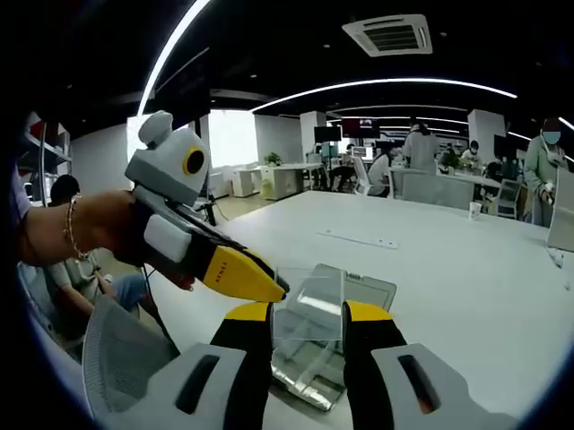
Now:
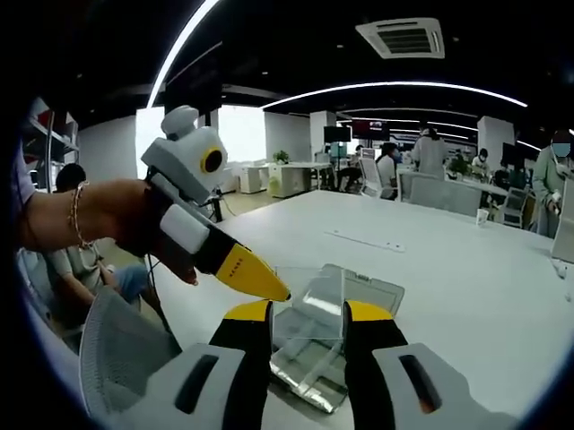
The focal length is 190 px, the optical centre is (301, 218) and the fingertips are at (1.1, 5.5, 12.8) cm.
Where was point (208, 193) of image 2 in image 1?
[196, 197]
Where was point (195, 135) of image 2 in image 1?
[171, 140]
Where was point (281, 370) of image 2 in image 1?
[278, 370]
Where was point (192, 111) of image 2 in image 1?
[167, 116]
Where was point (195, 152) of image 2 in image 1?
[174, 157]
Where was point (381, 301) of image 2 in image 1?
[374, 299]
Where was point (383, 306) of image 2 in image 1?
[378, 305]
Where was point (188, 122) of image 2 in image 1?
[164, 128]
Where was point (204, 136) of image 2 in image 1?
[181, 139]
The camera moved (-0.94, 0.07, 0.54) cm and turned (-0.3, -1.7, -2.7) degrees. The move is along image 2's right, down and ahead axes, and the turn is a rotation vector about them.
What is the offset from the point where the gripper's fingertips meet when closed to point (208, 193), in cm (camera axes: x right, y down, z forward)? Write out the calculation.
Match in image 1: (196, 197)
Lens distortion: too large to triangulate
Estimated depth ≈ 17.7 cm
Right of the camera ≈ -9.5 cm
Down from the camera ≈ -2.5 cm
From the fingertips = (right, down, depth) - fingertips = (-9.5, -2.5, 17.7) - (1.1, 5.5, 12.8) = (-10.6, -8.0, 4.9) cm
Would the fingertips close on that exact spot? no
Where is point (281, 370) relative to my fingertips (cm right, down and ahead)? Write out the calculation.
Match in image 1: (278, 370)
Lens distortion: too large to triangulate
Estimated depth ≈ 21.0 cm
Right of the camera ≈ -3.0 cm
Down from the camera ≈ 22.4 cm
From the fingertips = (right, down, depth) - fingertips = (-3.0, 22.4, 21.0) - (1.1, 5.5, 12.8) = (-4.1, 16.9, 8.2) cm
Would the fingertips close on that exact spot? no
